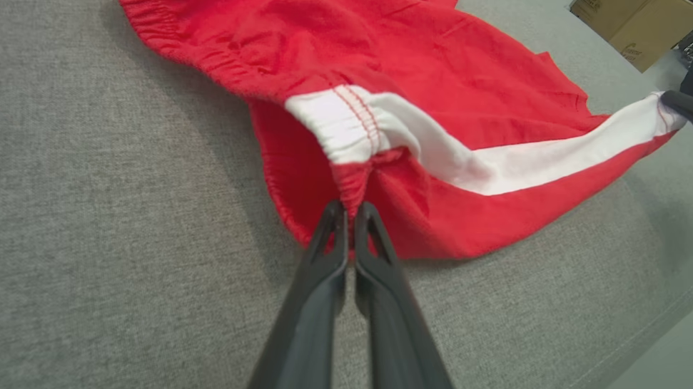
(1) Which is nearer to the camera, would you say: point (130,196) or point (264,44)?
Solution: point (130,196)
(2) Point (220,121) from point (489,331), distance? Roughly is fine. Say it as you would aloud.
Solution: one hundred forty-six millimetres
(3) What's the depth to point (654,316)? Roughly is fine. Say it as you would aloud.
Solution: one hundred ninety-two millimetres
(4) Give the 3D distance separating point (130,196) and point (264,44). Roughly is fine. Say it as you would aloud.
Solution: ninety-six millimetres
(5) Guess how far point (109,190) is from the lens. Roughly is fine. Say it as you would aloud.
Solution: one hundred fifteen millimetres
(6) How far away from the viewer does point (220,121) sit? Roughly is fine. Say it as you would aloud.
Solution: one hundred forty-six millimetres
